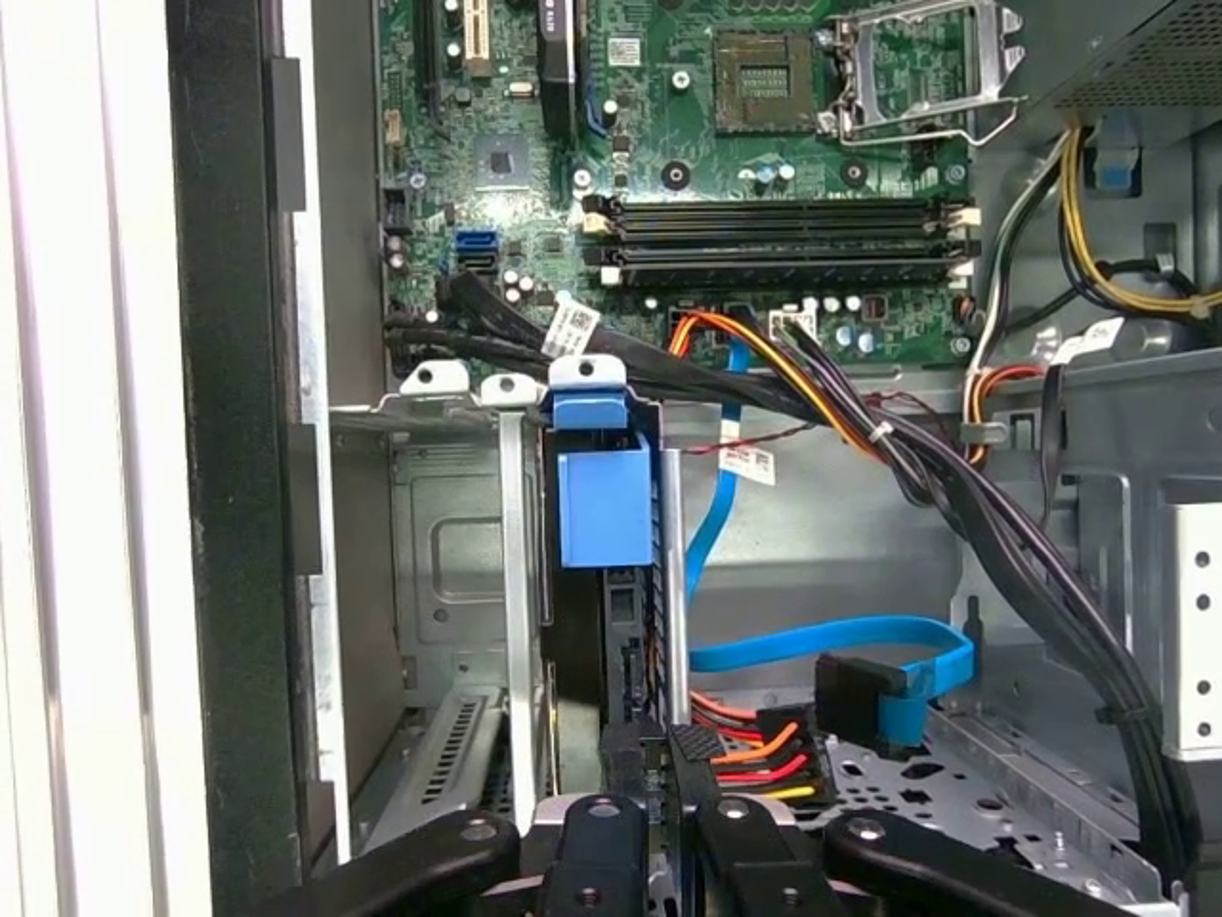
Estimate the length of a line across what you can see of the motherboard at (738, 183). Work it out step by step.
Real size ≈ 24.5 cm
Edges: (382, 183), (969, 183)
Apparent size = 969 − 382 = 587 px
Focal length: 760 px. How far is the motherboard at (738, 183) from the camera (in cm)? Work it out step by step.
Depth = focal length × real size ÷ apparent size = 760 × 24.5 ÷ 587 = 31.7 cm
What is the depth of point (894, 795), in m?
0.253
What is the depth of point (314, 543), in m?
0.160
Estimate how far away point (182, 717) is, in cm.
32.6
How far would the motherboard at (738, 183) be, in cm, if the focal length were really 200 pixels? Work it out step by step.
Depth = focal length × real size ÷ apparent size = 200 × 24.5 ÷ 587 = 8.3 cm
